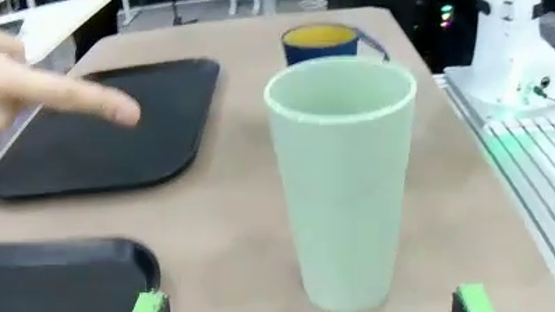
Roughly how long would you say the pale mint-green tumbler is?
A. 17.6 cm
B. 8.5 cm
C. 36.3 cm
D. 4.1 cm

A

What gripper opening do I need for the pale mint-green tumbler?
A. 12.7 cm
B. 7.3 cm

B

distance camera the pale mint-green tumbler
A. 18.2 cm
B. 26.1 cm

B

